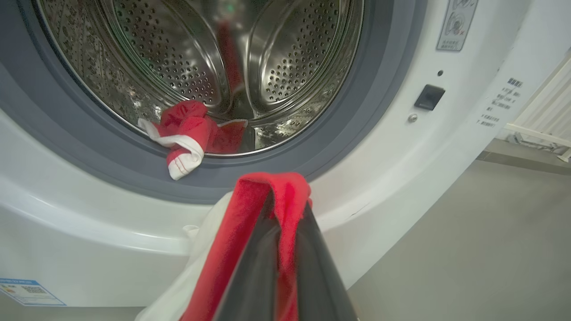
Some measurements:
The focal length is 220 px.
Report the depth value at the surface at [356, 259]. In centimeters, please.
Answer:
Roughly 35.4cm.
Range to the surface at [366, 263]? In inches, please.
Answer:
That's 14.6in.
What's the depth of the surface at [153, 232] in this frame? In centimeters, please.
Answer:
26.1cm from the camera.
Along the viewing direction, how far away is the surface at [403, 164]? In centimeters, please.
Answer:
Depth: 24.1cm.
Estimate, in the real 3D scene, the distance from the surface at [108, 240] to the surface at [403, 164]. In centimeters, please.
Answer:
~34.7cm
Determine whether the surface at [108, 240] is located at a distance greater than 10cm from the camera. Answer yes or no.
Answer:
yes
